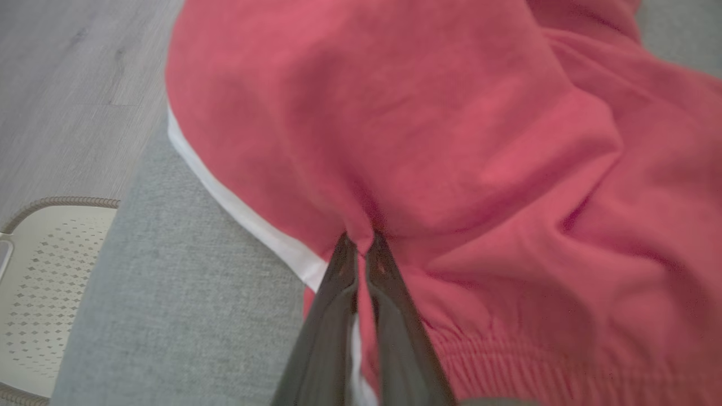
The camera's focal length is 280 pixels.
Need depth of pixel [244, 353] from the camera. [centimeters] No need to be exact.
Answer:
10 centimeters
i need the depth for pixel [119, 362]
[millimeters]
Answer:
104 millimeters
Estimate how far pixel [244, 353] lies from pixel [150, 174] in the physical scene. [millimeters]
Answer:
101 millimeters
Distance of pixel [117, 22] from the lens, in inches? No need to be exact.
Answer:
27 inches
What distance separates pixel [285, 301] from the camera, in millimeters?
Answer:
101 millimeters
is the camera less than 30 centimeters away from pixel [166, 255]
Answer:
yep
